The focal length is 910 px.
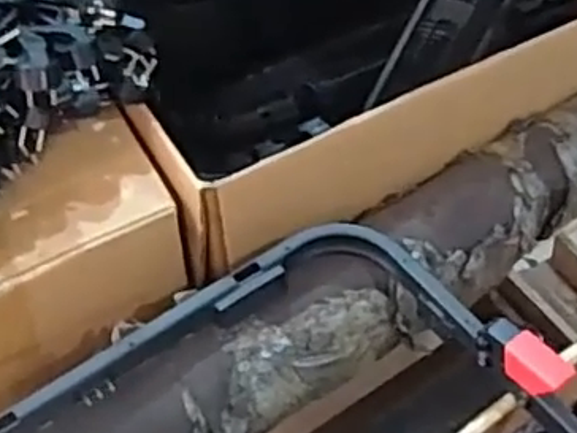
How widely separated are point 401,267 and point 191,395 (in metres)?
0.214

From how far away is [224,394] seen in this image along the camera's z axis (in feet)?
2.541

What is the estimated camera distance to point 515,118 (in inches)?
37.64

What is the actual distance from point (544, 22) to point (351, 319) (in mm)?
372

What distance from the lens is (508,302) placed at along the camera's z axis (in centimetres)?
104.8

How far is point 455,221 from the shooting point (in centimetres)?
86.6

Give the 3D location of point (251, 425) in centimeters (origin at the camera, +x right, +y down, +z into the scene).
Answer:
(-3.2, 18.2, 78.4)

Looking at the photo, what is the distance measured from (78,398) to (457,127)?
455 mm

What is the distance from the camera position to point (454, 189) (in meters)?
0.891

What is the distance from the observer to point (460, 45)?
0.906 meters

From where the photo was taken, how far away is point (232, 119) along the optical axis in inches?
35.62

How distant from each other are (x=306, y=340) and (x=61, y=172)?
272mm

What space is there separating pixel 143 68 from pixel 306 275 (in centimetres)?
23.9

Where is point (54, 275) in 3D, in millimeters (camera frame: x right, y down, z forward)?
(-199, 51, 792)

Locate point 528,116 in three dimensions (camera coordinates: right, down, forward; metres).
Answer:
(0.256, -0.106, 0.963)

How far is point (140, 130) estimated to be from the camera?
846 millimetres

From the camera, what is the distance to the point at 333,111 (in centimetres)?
90.5
